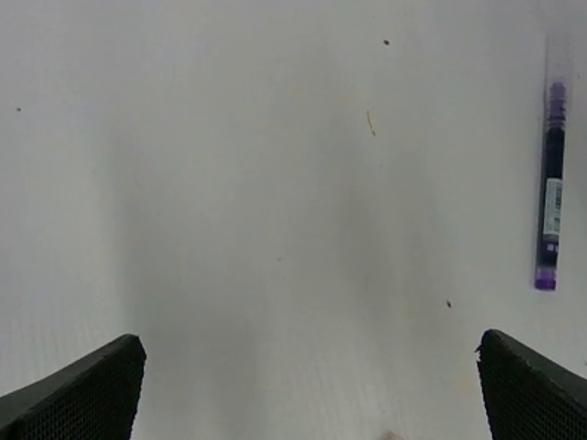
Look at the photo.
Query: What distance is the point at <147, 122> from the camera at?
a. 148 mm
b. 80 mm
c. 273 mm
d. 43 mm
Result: c
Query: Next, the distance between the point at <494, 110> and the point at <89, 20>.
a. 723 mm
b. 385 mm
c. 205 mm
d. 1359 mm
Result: c
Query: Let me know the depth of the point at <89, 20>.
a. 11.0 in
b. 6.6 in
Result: a
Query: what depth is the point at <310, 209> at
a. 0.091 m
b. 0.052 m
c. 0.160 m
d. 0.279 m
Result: d
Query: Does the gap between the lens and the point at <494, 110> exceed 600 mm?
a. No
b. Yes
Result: a
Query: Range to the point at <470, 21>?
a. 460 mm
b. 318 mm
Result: b
